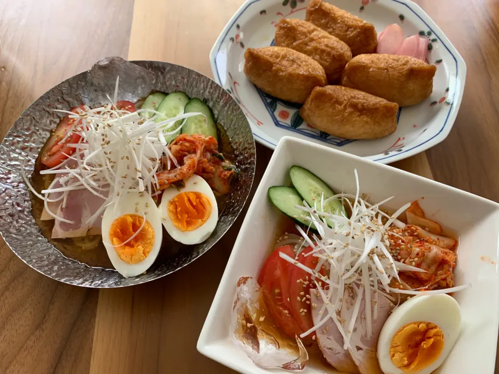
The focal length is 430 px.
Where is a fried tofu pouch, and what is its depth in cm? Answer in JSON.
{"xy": [350, 112], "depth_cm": 34.6}
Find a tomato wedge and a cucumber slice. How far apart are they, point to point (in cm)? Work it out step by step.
Tomato wedge: at (279, 289), depth: about 25.2 cm
Cucumber slice: at (314, 190), depth: about 27.2 cm
Difference in the image plane: about 6.2 cm
Depth difference = 27.2 - 25.2 = 2.0 cm
Straight-line distance = sqrt(difference in the image plane^2 + depth difference^2) = sqrt(6.2^2 + 2.0^2) = 6.5 cm
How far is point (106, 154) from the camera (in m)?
0.312
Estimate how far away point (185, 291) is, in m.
0.299
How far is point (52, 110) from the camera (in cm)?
34.5
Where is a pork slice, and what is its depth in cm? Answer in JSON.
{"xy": [56, 194], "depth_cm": 31.9}
